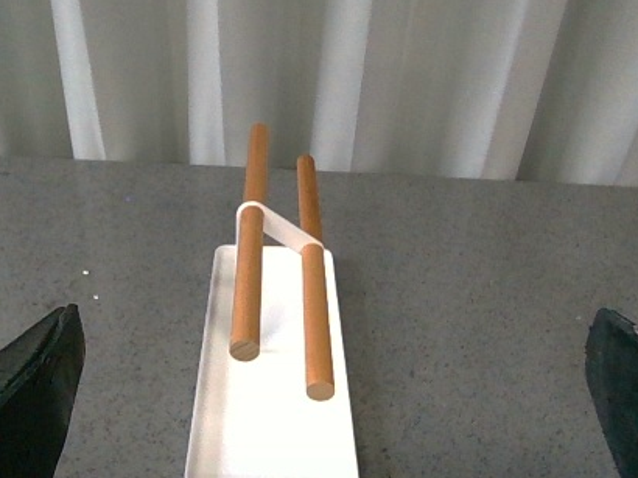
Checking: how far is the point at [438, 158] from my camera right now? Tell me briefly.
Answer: Estimated at 76.0 cm.
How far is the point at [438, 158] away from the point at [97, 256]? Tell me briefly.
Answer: Straight line: 41.6 cm.
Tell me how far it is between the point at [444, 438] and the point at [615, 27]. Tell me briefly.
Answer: About 47.7 cm, straight-line.
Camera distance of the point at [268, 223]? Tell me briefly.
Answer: I'd estimate 39.0 cm.
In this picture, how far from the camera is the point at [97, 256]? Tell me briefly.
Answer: Its depth is about 56.2 cm.
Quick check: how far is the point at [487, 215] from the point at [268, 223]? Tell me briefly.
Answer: About 36.5 cm, straight-line.
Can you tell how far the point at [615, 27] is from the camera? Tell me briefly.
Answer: 65.9 cm or so.
